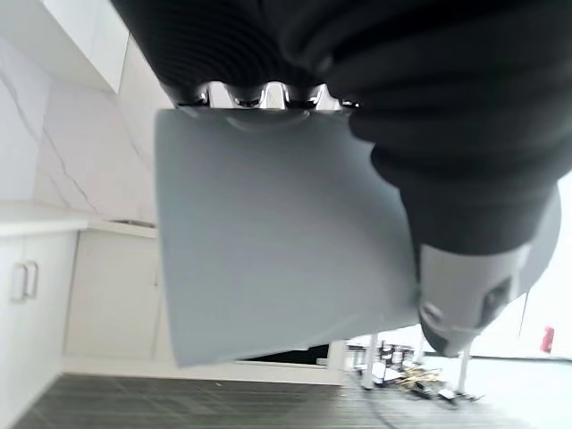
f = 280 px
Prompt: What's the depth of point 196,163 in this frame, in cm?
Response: 7.9 centimetres

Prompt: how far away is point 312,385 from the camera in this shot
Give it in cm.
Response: 164.8 centimetres

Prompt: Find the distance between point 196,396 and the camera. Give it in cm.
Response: 147.2 centimetres

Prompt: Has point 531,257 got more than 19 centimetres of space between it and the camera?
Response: no

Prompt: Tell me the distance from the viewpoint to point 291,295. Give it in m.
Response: 0.076 metres

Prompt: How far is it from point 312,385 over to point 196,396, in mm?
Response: 648 millimetres

